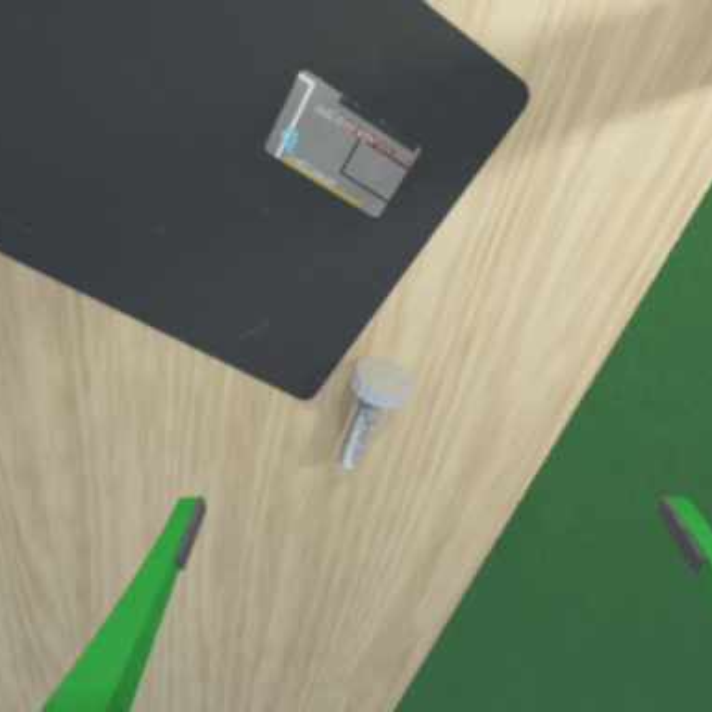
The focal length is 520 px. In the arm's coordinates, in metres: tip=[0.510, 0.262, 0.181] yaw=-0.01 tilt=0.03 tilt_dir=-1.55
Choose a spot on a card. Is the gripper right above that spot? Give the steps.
Card: pixel (340, 145)
Going straight down, the gripper lands at: (395, 169)
Gap right in the picture ~ -0.035 m
Gap up in the picture ~ 0.016 m
Picture right, in the arm's axes = (cos(yaw), sin(yaw)) = (cos(-0.01), sin(-0.01)) = (1.000, -0.010)
Picture up, in the arm's axes = (-sin(yaw), cos(yaw)) = (0.010, 1.000)
Move = gap right * picture right + gap up * picture up = -0.035 * (1.000, -0.010) + 0.016 * (0.010, 1.000) = (-0.035, 0.016) m
New position = tip + move = (0.510, 0.262) + (-0.035, 0.016) = (0.475, 0.278) m
Length of the move = sqrt((-0.035)**2 + 0.016**2) = 0.038 m
Lined up (within 0.02 m)? 0.038 >= 0.02, so no
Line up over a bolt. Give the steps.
Bolt: pixel (379, 390)
Going straight down, the gripper lands at: (395, 169)
Gap right in the picture ~ -0.012 m
Gap up in the picture ~ -0.147 m
Picture right, in the arm's axes = (cos(yaw), sin(yaw)) = (cos(-0.01), sin(-0.01)) = (1.000, -0.010)
Picture up, in the arm's axes = (-sin(yaw), cos(yaw)) = (0.010, 1.000)
Move = gap right * picture right + gap up * picture up = -0.012 * (1.000, -0.010) + (-0.147) * (0.010, 1.000) = (-0.013, -0.147) m
New position = tip + move = (0.510, 0.262) + (-0.013, -0.147) = (0.497, 0.115) m
Length of the move = sqrt((-0.013)**2 + (-0.147)**2) = 0.148 m
Lined up before the move (within 0.02 m)? 0.148 >= 0.02, so no
